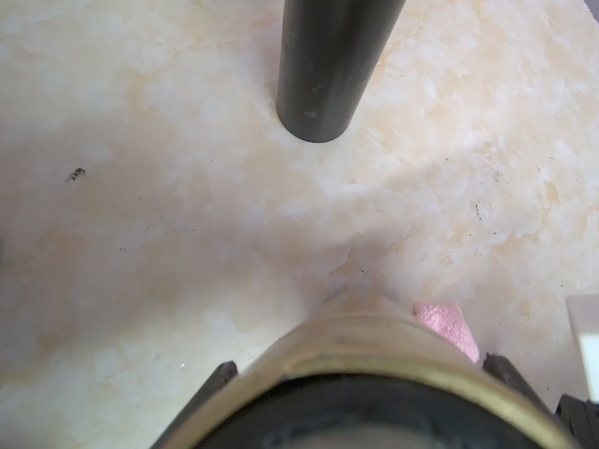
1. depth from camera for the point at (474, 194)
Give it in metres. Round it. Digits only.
0.30
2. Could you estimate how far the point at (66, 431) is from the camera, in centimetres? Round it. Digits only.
23
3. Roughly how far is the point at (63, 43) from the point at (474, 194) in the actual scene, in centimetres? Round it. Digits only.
35
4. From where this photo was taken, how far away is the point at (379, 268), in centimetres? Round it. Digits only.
27
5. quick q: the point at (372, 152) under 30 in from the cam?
yes
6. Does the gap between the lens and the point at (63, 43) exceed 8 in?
yes
